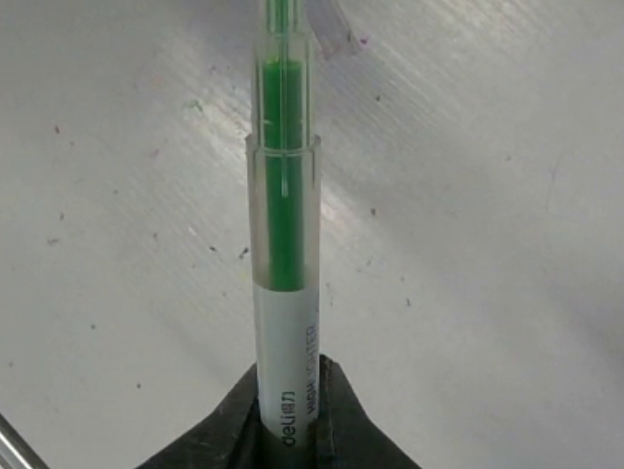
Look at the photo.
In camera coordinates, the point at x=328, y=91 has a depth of 27 centimeters.
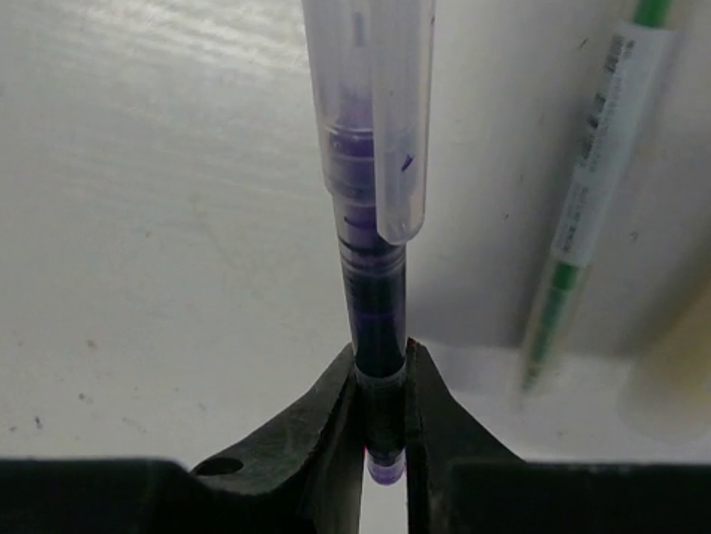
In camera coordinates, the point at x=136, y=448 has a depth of 22 centimeters.
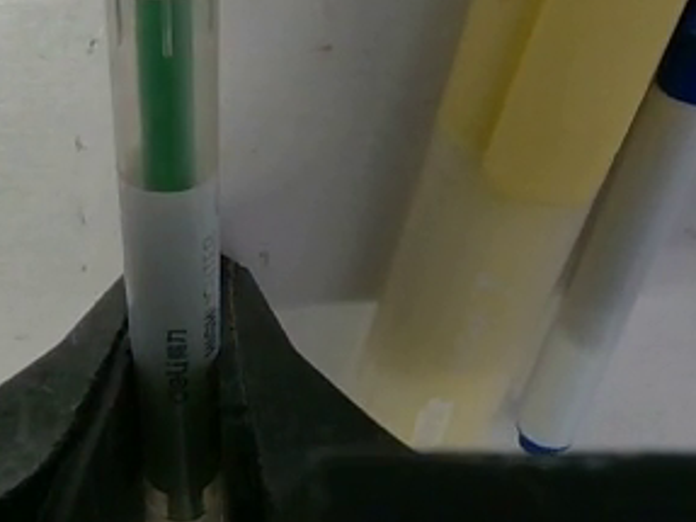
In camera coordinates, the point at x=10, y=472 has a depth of 7 centimeters.
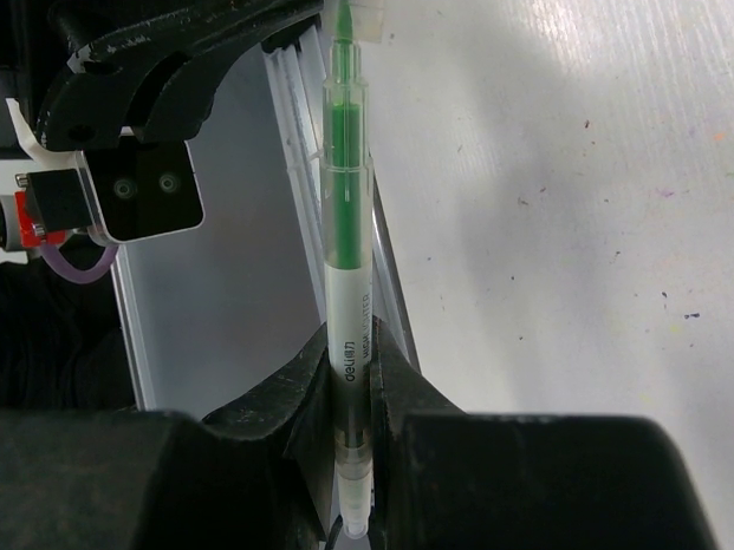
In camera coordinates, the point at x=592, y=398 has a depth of 27 centimeters.
